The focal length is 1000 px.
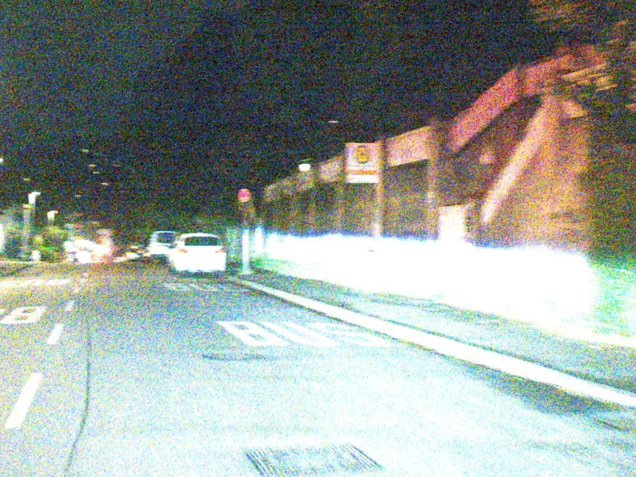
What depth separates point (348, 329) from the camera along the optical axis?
53.4 ft

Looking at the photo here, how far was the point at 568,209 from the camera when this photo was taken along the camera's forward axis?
15132 mm

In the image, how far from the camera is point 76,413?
332 inches

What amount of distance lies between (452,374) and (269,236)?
30.5 meters

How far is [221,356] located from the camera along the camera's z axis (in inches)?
485

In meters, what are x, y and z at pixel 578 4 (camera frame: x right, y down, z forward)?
(3.37, -2.89, 12.74)

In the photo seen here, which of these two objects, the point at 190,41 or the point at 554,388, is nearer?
the point at 554,388

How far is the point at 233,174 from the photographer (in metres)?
54.0

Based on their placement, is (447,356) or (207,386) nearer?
(207,386)

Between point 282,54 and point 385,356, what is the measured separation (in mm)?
23868

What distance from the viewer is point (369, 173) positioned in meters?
23.6

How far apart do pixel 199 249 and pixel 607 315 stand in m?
23.9

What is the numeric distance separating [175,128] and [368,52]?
38.5m

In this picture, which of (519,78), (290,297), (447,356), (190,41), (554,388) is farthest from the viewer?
(190,41)

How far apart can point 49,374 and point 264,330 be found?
5382mm

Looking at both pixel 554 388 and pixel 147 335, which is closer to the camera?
pixel 554 388

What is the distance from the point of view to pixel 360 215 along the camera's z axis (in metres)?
26.4

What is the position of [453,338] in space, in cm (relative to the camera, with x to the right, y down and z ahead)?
(188, 132, 1380)

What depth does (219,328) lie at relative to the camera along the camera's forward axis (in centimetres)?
1612

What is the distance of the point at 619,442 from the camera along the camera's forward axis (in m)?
7.19

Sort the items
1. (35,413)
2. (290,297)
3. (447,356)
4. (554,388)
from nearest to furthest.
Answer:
(35,413) → (554,388) → (447,356) → (290,297)

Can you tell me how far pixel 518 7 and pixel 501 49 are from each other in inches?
37.7

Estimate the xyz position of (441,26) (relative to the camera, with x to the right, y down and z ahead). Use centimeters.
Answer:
(271, -444, 2168)
